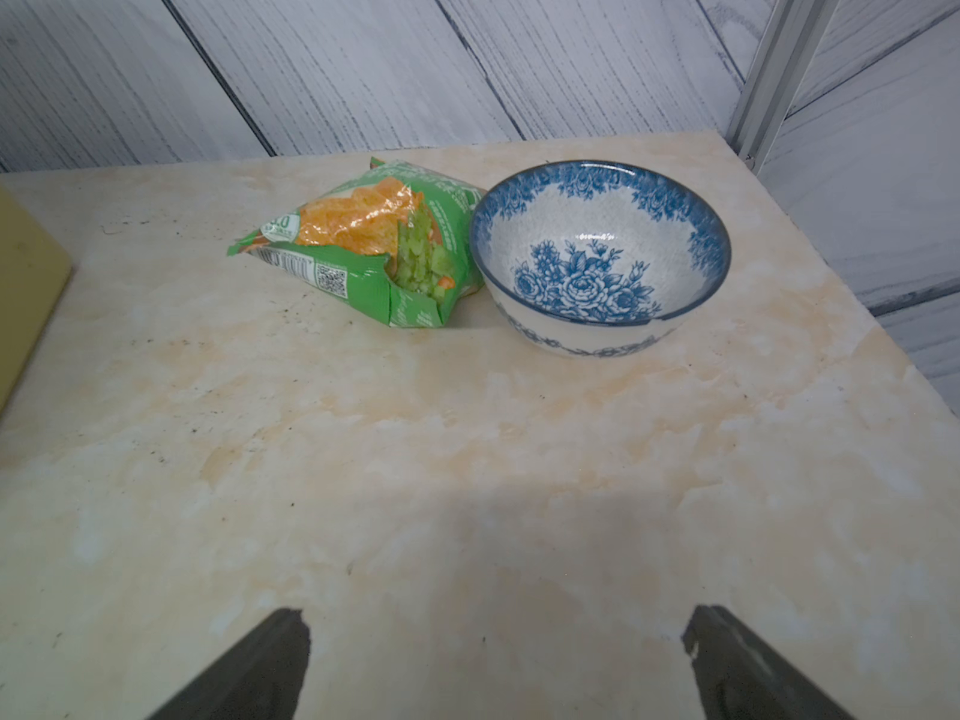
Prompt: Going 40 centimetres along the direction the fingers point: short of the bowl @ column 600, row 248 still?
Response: No.

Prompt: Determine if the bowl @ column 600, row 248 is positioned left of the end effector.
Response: No.

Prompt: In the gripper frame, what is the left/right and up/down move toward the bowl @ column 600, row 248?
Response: 5.5 centimetres right and 4.9 centimetres up.

